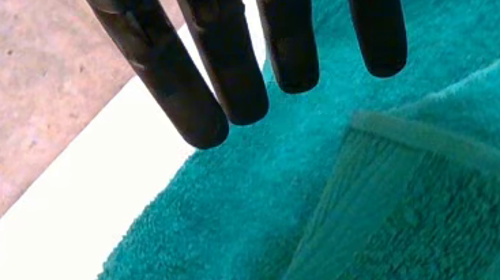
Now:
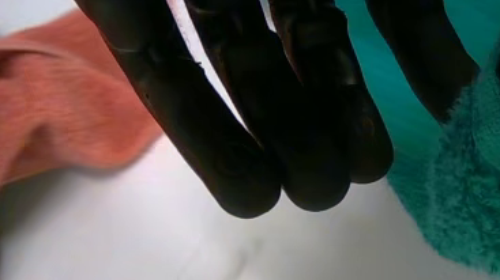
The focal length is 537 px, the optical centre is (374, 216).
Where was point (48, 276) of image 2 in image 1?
out of view
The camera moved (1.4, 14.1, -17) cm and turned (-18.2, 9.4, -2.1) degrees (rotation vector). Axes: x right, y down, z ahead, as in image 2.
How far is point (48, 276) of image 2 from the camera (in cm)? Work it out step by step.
In image 1: out of view, so can't triangulate
Depth by eye ≈ 31.0 cm
